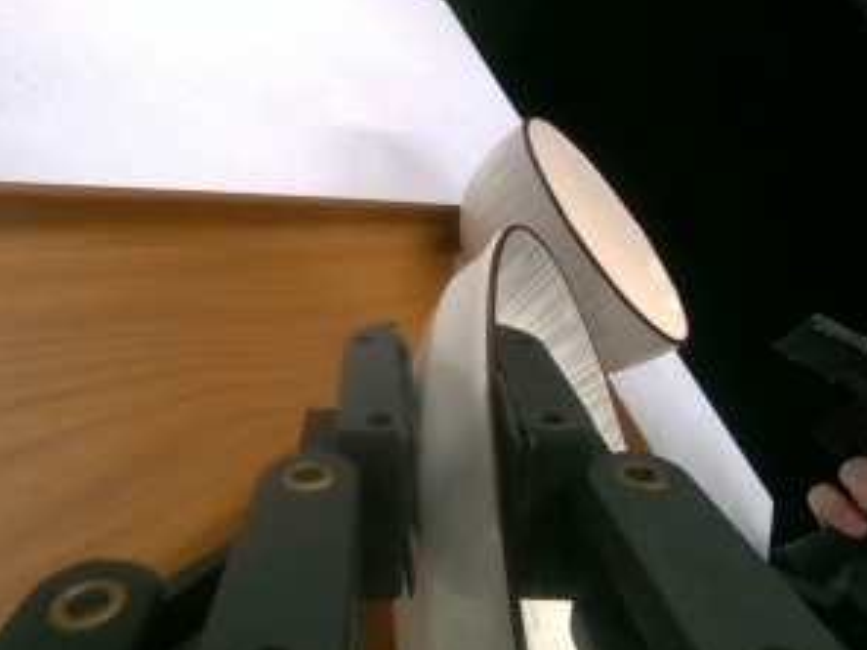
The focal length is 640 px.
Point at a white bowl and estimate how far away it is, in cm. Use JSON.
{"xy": [540, 188], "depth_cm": 22.1}
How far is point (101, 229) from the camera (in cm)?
15.0
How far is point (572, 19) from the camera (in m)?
1.18
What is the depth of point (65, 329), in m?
0.13
